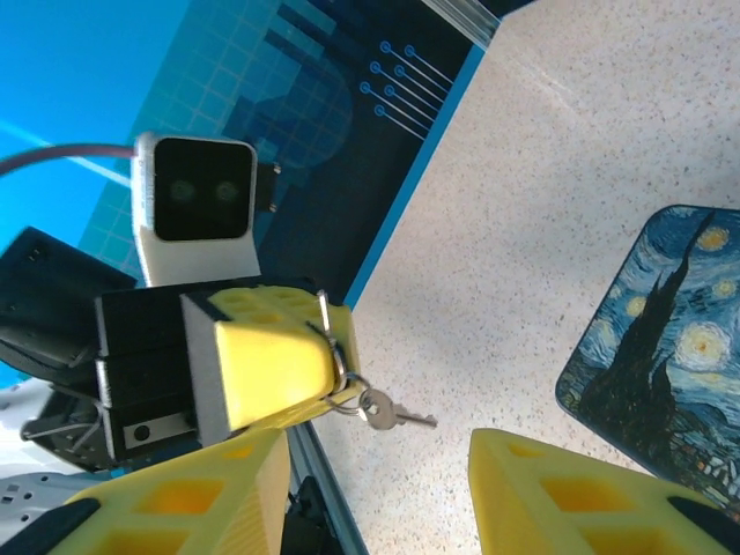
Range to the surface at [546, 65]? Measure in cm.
Its depth is about 55.0 centimetres.

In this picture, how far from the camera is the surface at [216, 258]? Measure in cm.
About 19.7 centimetres from the camera.

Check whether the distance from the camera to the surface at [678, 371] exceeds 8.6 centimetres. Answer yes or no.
Yes

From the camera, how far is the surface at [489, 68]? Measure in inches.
The depth is 26.8 inches.

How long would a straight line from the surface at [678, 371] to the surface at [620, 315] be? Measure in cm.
Close to 4.5 centimetres.

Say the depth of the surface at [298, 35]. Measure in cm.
I'd say 69.3 centimetres.

